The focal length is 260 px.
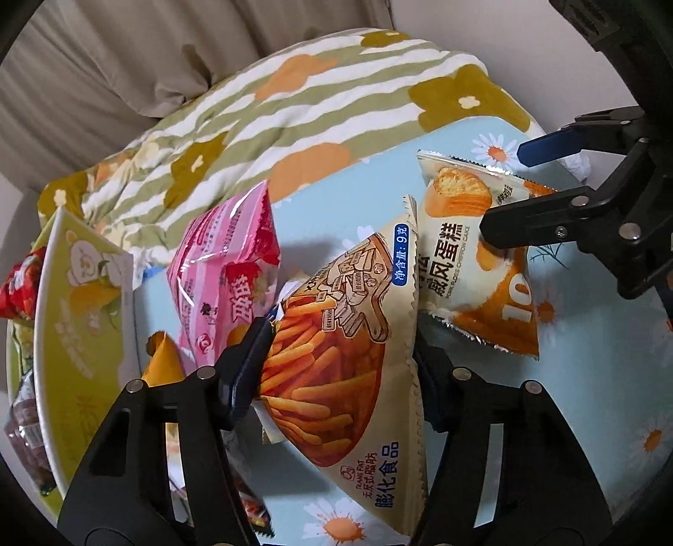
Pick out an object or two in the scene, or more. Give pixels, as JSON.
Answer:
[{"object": "yellow-green box", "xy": [79, 303]}, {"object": "pink packet", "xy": [223, 269]}, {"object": "light blue daisy cloth", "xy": [589, 378]}]

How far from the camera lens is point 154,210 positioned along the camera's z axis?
582 millimetres

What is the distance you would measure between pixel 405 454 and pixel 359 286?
64 millimetres

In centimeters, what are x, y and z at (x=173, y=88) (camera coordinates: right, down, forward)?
(-70.6, -76.0, 75.1)

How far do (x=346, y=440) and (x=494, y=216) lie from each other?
0.338 feet

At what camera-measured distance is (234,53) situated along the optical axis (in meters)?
0.780

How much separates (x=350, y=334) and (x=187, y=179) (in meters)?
0.682

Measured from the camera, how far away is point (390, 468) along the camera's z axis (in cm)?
6.5

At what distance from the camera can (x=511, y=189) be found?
0.353ft

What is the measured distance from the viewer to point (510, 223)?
0.285ft

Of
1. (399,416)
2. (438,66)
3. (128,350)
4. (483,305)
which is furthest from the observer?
(438,66)

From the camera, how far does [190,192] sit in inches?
21.50

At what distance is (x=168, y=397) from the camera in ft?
0.208

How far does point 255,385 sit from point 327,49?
1.003 m

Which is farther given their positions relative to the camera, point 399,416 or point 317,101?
point 317,101

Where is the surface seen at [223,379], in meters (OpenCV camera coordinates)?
(-0.038, 0.038, 0.074)

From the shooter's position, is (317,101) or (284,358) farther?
(317,101)

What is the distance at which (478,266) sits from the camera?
10.7 centimetres
